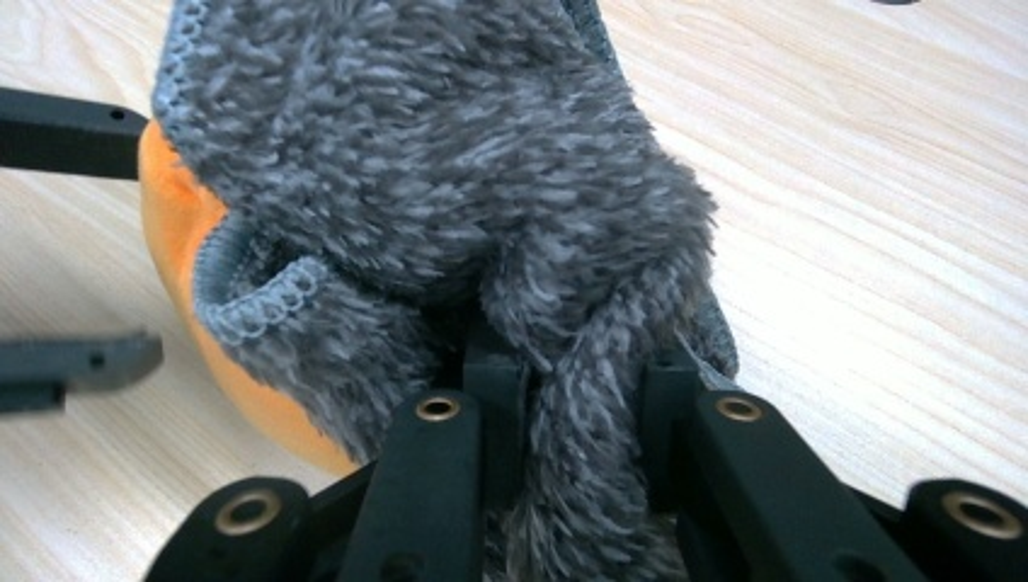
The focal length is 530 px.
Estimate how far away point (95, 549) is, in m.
0.169
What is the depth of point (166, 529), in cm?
17.0
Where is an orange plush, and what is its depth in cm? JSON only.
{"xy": [183, 212], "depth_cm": 10.3}
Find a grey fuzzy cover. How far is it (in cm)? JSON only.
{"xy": [413, 134], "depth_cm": 7.4}
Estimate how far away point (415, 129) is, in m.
0.074
